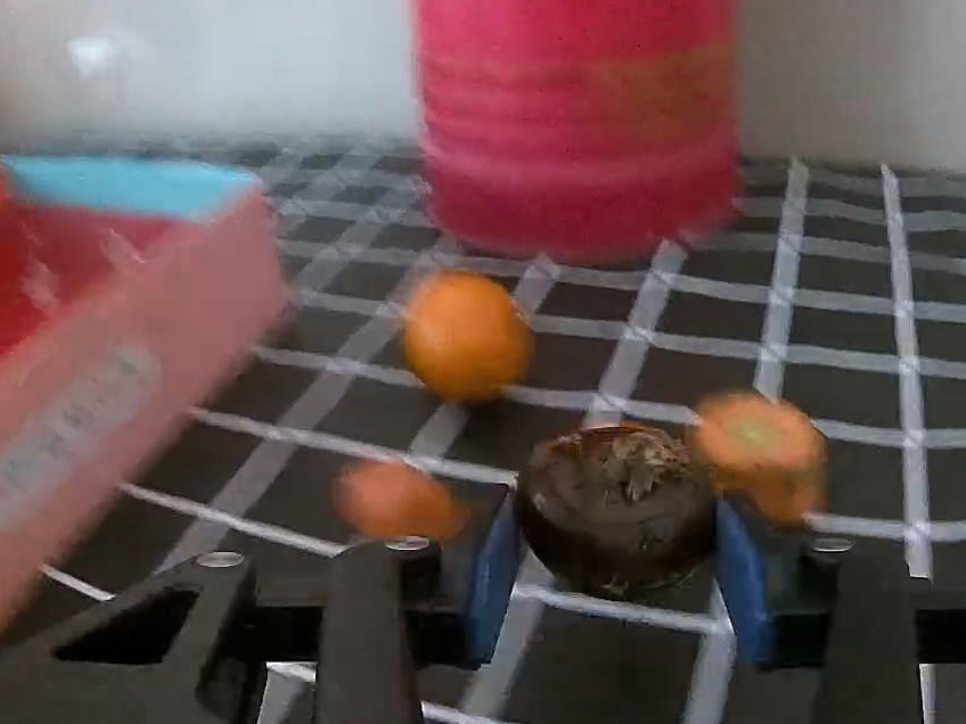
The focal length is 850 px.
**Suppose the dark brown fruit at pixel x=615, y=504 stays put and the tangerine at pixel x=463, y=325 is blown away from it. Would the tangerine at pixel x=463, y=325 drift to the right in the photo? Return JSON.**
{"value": "no"}

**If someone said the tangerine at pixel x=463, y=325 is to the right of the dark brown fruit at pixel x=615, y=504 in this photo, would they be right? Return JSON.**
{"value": "no"}

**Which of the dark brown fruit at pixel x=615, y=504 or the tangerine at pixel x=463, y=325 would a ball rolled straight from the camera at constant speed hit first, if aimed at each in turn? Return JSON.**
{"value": "the dark brown fruit"}

